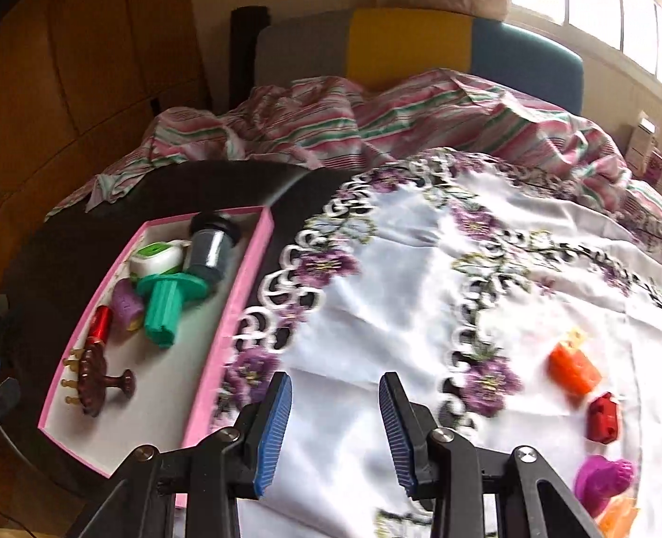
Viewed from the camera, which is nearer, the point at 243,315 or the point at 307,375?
the point at 307,375

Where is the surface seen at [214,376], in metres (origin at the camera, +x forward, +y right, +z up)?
(0.190, -0.087, -0.077)

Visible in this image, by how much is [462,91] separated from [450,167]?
314 mm

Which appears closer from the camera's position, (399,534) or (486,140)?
(399,534)

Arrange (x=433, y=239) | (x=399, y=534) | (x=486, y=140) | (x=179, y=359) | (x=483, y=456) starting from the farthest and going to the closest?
(x=486, y=140)
(x=433, y=239)
(x=179, y=359)
(x=399, y=534)
(x=483, y=456)

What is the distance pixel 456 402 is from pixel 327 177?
358 millimetres

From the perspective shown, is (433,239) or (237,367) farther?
(433,239)

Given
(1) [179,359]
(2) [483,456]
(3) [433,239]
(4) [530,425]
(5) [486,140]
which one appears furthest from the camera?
(5) [486,140]

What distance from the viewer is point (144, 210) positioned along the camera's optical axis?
44.9cm

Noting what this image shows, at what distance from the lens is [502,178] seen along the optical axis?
0.406m

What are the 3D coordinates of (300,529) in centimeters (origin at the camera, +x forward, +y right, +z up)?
(12.7, -2.0, -16.2)

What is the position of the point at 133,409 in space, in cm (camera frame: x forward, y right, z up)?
(18.4, -17.2, -11.5)

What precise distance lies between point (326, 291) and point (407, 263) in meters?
0.089

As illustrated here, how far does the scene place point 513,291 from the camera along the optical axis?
0.258 metres

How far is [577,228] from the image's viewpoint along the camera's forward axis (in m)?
0.320

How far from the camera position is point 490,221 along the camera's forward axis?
0.334 meters

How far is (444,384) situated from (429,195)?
264 mm

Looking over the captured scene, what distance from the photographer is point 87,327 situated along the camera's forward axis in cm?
23.2

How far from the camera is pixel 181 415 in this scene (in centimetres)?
18.2

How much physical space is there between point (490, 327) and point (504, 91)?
0.628 m

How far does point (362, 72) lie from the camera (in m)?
0.763

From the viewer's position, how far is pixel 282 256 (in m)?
0.304

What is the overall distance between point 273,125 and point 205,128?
0.580 feet
